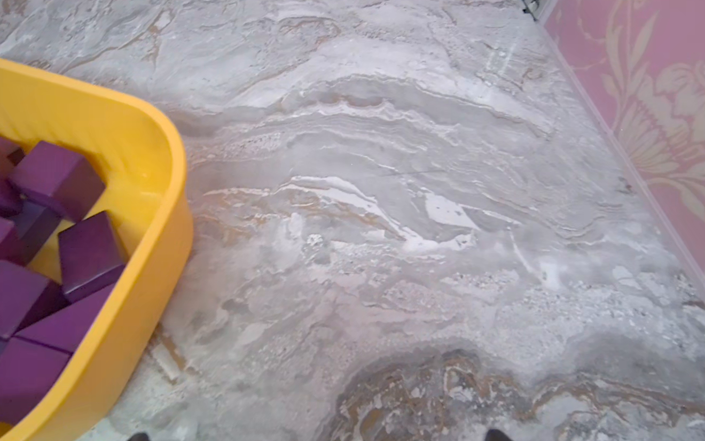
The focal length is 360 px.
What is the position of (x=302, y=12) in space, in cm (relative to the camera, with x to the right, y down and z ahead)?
(-4.8, -17.6, 33.9)

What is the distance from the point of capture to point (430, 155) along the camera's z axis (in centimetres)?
27.1

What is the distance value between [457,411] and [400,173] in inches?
5.60

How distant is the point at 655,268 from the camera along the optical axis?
0.247 m

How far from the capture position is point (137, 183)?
0.211 meters

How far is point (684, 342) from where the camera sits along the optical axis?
8.80 inches

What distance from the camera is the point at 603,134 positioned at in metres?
0.303

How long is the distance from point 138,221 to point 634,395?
0.952 ft

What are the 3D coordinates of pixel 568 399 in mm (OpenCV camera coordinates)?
(111, 88, 197)

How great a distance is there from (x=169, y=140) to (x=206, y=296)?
0.081 metres

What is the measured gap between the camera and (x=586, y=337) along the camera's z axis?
0.711 feet

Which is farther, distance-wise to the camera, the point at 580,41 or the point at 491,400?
the point at 580,41

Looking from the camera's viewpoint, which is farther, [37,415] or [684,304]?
[684,304]

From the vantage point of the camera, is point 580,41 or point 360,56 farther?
point 580,41

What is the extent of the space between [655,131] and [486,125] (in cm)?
16.0

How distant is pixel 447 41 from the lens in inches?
13.47

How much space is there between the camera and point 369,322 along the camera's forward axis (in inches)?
7.92
